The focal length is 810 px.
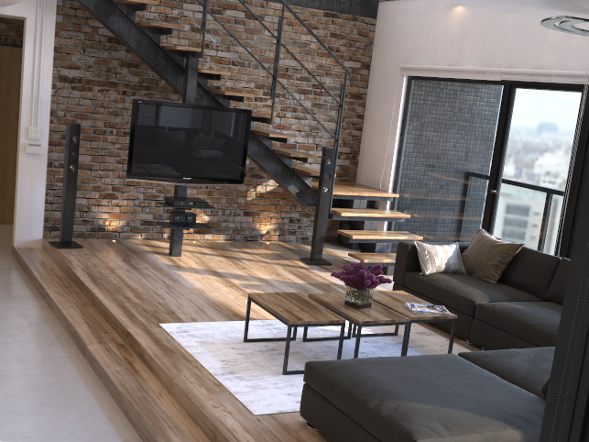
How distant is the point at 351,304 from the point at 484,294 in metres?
1.32

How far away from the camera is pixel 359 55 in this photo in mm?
9529

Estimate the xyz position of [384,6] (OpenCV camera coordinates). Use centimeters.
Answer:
(103, -245, 941)

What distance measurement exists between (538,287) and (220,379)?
2.92 meters

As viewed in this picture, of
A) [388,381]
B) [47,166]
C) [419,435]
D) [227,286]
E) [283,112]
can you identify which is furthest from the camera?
[283,112]

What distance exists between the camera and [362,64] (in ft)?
31.4

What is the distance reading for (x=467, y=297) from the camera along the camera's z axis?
20.3ft

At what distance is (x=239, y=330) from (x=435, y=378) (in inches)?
79.3

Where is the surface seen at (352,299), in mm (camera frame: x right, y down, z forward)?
(388, 529, 5484)

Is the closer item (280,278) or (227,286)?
(227,286)

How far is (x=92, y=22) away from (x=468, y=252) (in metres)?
4.28

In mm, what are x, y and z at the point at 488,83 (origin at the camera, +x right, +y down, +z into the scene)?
(1865, -1316, 7911)

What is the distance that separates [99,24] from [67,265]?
8.23 ft

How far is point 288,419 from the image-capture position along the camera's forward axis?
172 inches

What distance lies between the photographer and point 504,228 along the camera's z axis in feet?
25.3

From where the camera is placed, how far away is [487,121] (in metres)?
7.93

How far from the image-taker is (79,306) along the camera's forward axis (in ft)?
20.7

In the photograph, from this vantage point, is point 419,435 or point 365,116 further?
point 365,116

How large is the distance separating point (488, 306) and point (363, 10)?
4.63 meters

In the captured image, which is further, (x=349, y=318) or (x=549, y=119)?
(x=549, y=119)

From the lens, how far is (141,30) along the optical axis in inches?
306

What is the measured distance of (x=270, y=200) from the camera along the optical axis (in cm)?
934

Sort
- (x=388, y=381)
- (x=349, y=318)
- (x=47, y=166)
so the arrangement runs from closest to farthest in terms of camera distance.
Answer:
1. (x=388, y=381)
2. (x=349, y=318)
3. (x=47, y=166)
